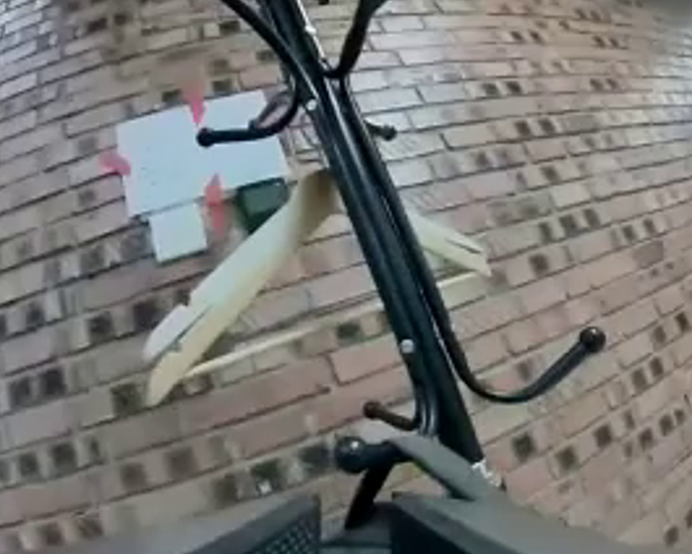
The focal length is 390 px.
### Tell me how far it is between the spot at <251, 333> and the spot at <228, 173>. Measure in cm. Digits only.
29.6

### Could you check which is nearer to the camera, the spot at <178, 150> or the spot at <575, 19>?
spot at <178, 150>

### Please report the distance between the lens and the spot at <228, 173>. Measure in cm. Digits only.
69.9

